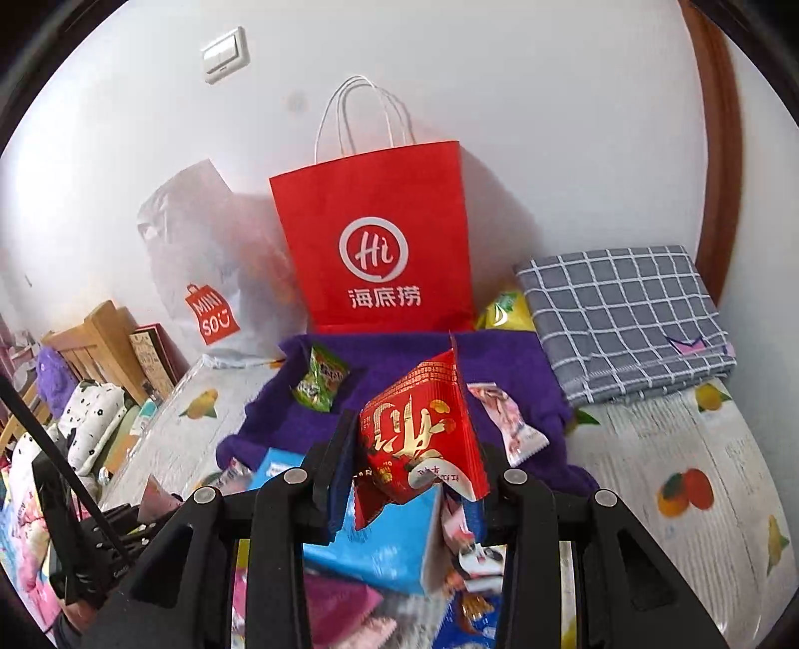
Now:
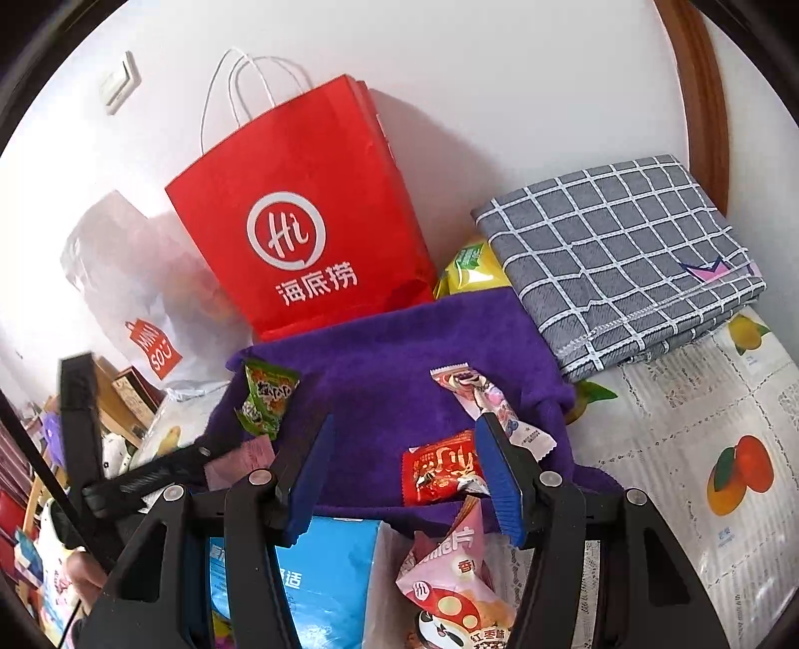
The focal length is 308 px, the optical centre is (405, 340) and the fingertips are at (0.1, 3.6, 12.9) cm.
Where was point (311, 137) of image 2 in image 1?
[414, 181]
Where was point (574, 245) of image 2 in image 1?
[587, 309]
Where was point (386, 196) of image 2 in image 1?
[460, 245]
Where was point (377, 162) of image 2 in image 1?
[459, 216]
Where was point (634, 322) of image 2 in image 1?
[621, 374]
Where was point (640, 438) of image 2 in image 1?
[612, 454]
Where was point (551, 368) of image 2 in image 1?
[557, 394]
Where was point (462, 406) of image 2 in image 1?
[486, 411]
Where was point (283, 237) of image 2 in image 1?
[371, 253]
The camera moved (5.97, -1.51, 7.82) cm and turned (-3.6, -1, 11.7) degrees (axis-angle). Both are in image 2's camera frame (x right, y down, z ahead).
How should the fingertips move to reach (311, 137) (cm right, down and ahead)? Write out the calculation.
Match in image 1: (414, 181)
Lens distortion: too large to triangulate
Depth by eye ≈ 21.0 cm
Right of the camera ≈ -7.9 cm
Down from the camera ≈ -17.2 cm
From the fingertips = (right, down, depth) − fingertips = (-7.9, -17.2, 21.0) − (0.1, 3.6, 12.9) = (-8.0, -20.8, 8.1) cm
Is that point where the fingertips would close? no
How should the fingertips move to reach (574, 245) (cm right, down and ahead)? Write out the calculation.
Match in image 1: (587, 309)
Lens distortion: too large to triangulate
Depth by eye ≈ 26.9 cm
Right of the camera ≈ 17.2 cm
Down from the camera ≈ -9.6 cm
From the fingertips = (right, down, depth) − fingertips = (17.2, -9.6, 26.9) − (0.1, 3.6, 12.9) = (17.1, -13.2, 14.0) cm
Is that point where the fingertips would close? no
